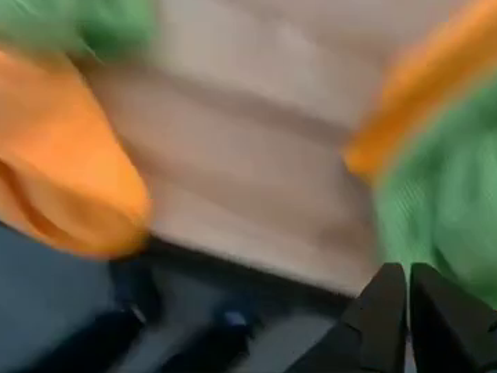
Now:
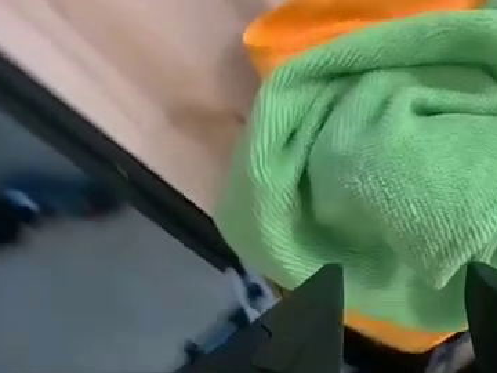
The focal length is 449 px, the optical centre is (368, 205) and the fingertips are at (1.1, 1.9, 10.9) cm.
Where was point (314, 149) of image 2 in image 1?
[436, 231]
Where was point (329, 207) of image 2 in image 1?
[468, 270]
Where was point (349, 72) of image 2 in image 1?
[438, 160]
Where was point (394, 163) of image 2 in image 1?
out of view
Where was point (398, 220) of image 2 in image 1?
out of view
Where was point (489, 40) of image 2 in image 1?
out of view
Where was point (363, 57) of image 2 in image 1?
[442, 142]
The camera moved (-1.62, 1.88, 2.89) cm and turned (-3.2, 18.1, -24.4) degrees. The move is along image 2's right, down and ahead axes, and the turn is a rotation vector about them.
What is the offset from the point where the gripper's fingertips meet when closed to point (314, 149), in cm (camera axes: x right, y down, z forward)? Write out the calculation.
Same point in image 1: (436, 231)
Lens distortion: small
With the camera's turn undone = (436, 231) rotated by (3.2, -18.1, 24.4) degrees = (286, 202)
Disparity in y = 202 - 149 = 53 px
Pixels from centre = 202 - 205 = -3 px
Depth = (focal length * move down - pixels from centre * move ahead) / disparity = (449 * 1.88 - (-3) * 2.89) / 53 = (844.12 - (-8.67)) / 53 = 852.79 / 53 = 16.1 cm
Right of the camera = (x - centre x) * depth / focal length = (314 - 368) * 16.1 / 449 = -1.9 cm
Down from the camera = (y - centre y) * depth / focal length = (149 - 205) * 16.1 / 449 = -2.0 cm
Offset = (right, down, depth) - fingertips = (-1.9, -2.0, 16.1) - (1.1, 1.9, 10.9) = (-3.0, -3.9, 5.2) cm
Between the fingers? no
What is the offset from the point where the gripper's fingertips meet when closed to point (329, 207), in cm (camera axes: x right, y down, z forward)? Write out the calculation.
Same point in image 1: (468, 270)
Lens distortion: small
With the camera's turn undone = (468, 270) rotated by (3.2, -18.1, 24.4) degrees = (299, 250)
Disparity in y = 250 - 207 = 43 px
Pixels from centre = 250 - 205 = 45 px
Depth = (focal length * move down - pixels from centre * move ahead) / disparity = (449 * 1.88 - 45 * 2.89) / 43 = (844.12 - 130.05) / 43 = 714.07 / 43 = 16.6 cm
Right of the camera = (x - centre x) * depth / focal length = (329 - 368) * 16.6 / 449 = -1.4 cm
Down from the camera = (y - centre y) * depth / focal length = (207 - 205) * 16.6 / 449 = 0.1 cm
Offset = (right, down, depth) - fingertips = (-1.4, 0.1, 16.6) - (1.1, 1.9, 10.9) = (-2.5, -1.8, 5.7) cm
Between the fingers? no
